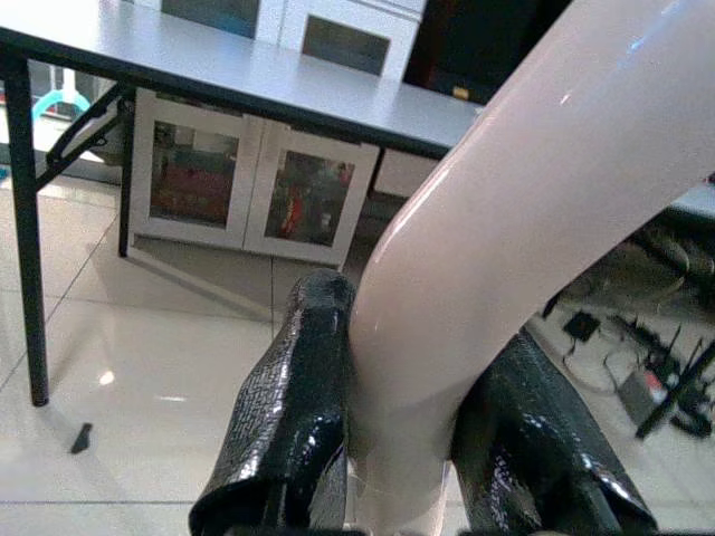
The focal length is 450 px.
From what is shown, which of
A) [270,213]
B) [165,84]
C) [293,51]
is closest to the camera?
[165,84]

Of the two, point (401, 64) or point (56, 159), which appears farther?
point (401, 64)

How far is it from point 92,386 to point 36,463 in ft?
0.54

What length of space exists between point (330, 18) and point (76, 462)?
3.403 feet

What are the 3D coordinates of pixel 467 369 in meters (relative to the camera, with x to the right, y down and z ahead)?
(0.016, 0.015, 0.063)

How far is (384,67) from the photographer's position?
1120 millimetres

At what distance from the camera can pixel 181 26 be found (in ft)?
2.95

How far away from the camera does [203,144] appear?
3.904 ft

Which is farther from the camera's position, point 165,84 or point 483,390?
point 165,84

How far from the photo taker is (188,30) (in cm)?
88.1

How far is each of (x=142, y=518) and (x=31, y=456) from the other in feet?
0.74

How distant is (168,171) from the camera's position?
1.22m

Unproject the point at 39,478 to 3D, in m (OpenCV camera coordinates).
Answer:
(-0.522, 0.357, 0.754)

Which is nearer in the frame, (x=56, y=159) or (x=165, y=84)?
(x=165, y=84)

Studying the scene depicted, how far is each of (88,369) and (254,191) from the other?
604 millimetres

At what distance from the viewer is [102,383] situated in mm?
912

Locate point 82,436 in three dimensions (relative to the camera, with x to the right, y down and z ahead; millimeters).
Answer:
(-494, 314, 822)

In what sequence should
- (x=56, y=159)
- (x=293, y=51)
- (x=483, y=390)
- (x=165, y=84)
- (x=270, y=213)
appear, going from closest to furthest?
(x=483, y=390), (x=165, y=84), (x=56, y=159), (x=293, y=51), (x=270, y=213)

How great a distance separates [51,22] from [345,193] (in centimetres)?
80.3

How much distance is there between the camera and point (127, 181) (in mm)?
1171

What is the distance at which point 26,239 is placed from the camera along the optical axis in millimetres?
707

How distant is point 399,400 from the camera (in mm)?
67
